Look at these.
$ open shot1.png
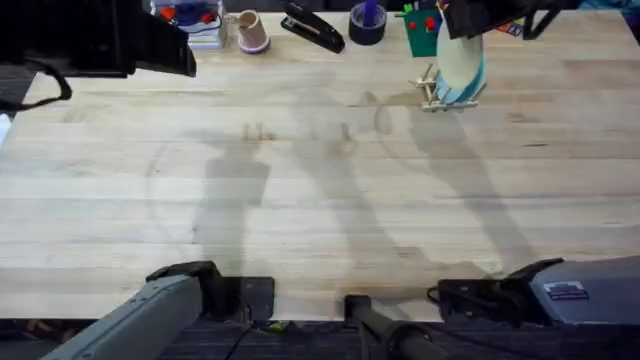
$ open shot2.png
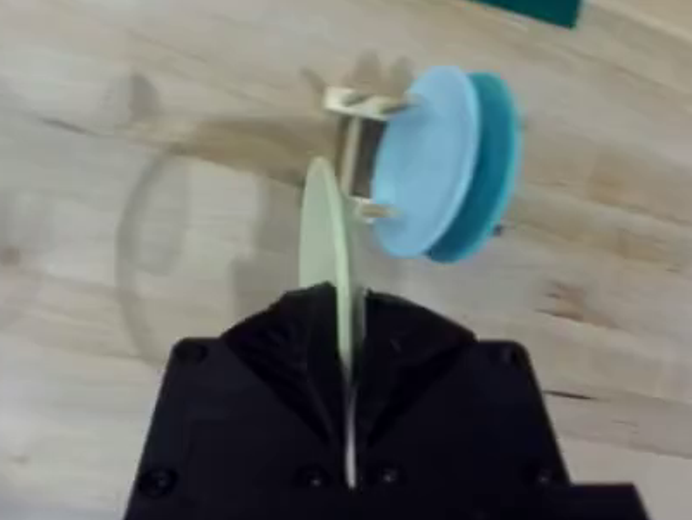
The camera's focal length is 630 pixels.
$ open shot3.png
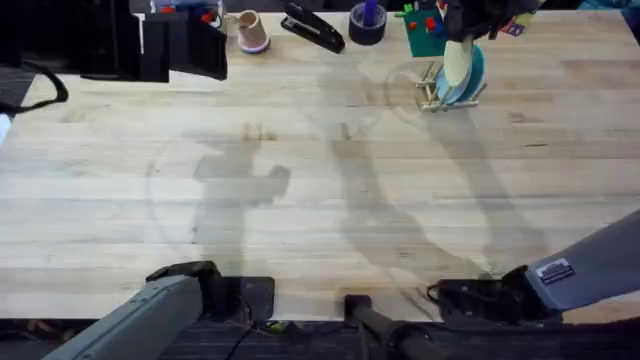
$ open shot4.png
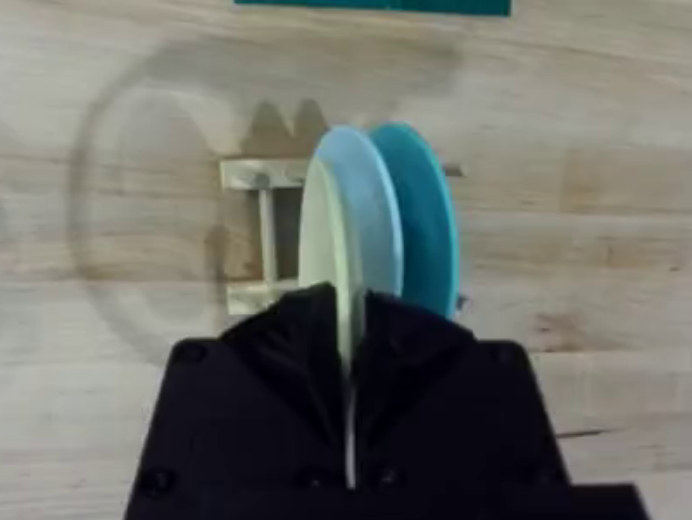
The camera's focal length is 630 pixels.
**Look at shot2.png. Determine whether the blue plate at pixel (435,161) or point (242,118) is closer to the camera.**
the blue plate at pixel (435,161)

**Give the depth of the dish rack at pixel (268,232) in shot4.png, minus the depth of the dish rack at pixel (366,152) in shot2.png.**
-7.9 cm

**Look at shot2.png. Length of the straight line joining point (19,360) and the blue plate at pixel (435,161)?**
28.3 cm

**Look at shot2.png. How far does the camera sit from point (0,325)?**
38.9 cm

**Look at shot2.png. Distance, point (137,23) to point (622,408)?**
45.3 cm

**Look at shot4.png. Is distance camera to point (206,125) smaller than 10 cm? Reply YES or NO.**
NO

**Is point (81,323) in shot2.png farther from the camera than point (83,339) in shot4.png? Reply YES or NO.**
YES

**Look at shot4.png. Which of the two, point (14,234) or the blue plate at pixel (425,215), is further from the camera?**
point (14,234)

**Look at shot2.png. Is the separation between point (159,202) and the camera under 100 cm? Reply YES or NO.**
YES

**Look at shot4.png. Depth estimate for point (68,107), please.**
31.9 cm

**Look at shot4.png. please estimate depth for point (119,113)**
32.6 cm

